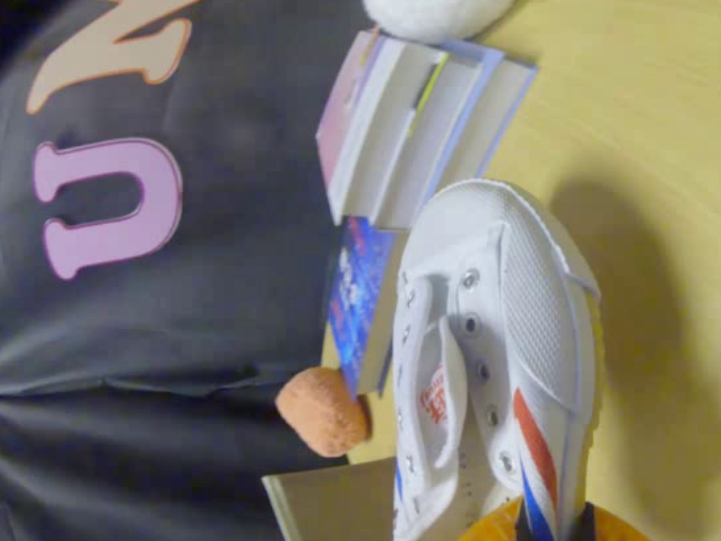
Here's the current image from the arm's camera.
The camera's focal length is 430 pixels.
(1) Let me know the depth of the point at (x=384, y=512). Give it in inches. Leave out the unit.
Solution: 12.2
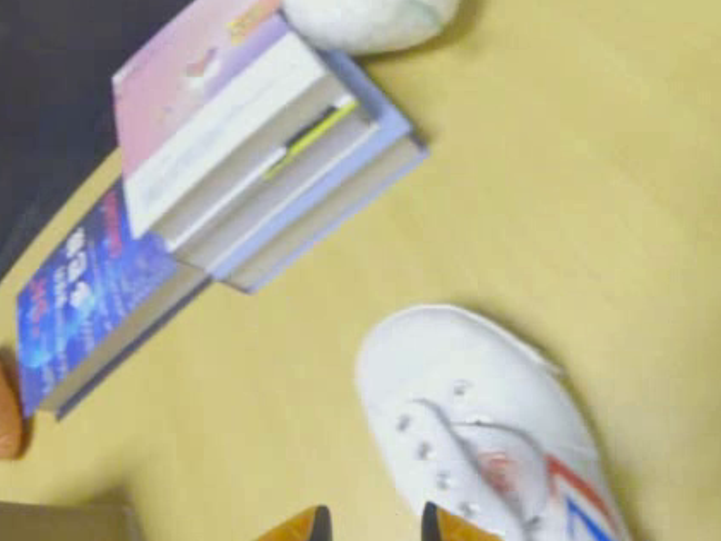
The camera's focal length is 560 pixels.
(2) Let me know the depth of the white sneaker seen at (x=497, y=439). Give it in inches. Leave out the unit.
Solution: 9.7
